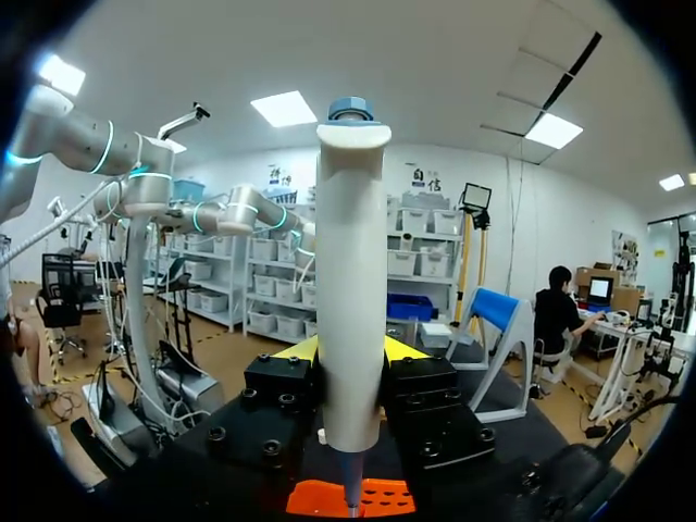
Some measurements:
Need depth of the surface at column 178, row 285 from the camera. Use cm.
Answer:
Roughly 135.8 cm
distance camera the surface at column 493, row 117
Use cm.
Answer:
Roughly 174.0 cm
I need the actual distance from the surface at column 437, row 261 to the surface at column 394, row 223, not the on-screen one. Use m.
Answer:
Roughly 0.584 m
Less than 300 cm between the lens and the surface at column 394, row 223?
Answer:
Yes
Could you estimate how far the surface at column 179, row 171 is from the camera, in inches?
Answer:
Roughly 141.6 in
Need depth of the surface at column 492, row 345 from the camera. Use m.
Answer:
Roughly 2.360 m
